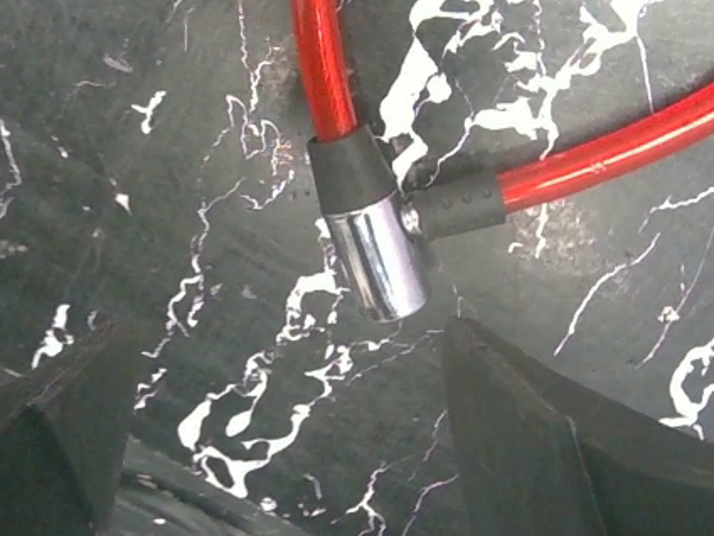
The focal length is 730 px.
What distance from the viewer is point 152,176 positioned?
242mm

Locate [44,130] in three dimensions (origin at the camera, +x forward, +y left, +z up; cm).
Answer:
(23.8, 10.6, 4.6)

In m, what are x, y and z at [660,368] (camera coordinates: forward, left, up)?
(0.259, -0.103, -0.034)

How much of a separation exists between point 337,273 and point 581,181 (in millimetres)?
85

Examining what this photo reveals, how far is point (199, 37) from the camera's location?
0.219m

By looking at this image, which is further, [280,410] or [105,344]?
[280,410]

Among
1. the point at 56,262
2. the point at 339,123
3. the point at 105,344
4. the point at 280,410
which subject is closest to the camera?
the point at 105,344

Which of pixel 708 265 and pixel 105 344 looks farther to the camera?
pixel 708 265

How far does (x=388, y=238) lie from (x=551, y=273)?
0.061 metres

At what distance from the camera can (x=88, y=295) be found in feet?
0.875

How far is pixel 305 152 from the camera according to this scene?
9.22 inches

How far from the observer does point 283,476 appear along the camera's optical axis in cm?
29.9

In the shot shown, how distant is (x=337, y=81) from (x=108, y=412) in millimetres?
120

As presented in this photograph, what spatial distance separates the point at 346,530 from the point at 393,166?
16.1 centimetres

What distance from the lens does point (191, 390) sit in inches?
11.14

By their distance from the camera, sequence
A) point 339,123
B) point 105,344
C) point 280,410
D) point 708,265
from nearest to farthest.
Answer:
point 105,344 < point 339,123 < point 708,265 < point 280,410

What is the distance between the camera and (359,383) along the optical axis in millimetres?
274

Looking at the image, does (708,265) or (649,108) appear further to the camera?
(708,265)

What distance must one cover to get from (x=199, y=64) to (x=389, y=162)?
0.067 meters

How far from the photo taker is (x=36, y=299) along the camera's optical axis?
0.885 ft

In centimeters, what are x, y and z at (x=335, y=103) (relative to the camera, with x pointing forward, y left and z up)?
(21.1, 0.6, 4.8)

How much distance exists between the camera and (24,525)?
0.287 ft

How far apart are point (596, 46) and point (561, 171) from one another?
1.44 inches
